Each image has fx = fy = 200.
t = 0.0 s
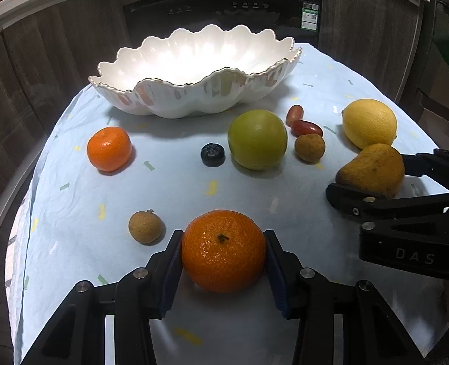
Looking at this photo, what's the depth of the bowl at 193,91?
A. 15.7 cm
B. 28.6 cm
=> A
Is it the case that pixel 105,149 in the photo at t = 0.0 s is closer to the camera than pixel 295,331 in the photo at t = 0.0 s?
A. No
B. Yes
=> A
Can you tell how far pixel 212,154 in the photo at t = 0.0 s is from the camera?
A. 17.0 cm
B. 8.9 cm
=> A
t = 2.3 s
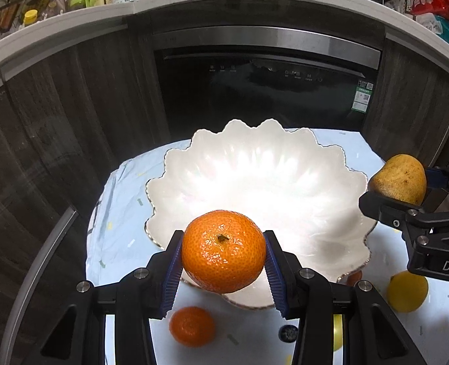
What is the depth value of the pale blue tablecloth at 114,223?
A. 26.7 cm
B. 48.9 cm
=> A
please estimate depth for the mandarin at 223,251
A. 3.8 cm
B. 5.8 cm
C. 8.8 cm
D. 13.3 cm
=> C
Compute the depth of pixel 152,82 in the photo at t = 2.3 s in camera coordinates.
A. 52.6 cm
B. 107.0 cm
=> A
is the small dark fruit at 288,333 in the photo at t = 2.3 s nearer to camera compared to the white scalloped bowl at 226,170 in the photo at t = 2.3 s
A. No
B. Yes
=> B
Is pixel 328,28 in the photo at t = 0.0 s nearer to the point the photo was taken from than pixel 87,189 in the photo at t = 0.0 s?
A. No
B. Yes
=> A
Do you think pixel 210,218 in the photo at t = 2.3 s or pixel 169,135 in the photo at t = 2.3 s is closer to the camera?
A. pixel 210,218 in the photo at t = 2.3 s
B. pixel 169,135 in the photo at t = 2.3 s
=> A
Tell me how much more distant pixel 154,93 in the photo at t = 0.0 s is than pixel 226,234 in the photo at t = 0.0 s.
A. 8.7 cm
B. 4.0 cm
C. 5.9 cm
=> C
